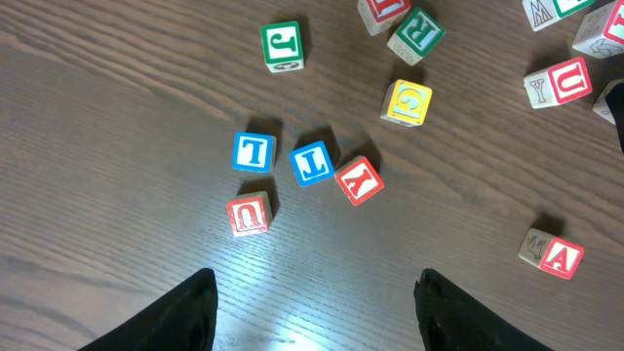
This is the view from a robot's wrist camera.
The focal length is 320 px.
**Which side, right or left, should the arm veer to deliberately nudge the yellow cube at (408, 96)?**
Right.

**False or true: from the camera, it is false that the red-faced cube at (250, 206) is left of the yellow cube at (408, 96)?**
False.

**Going from the bottom of the image toward the top, which do you get to later: the yellow cube at (408, 96) or the red-faced cube at (250, 206)?**
The yellow cube.

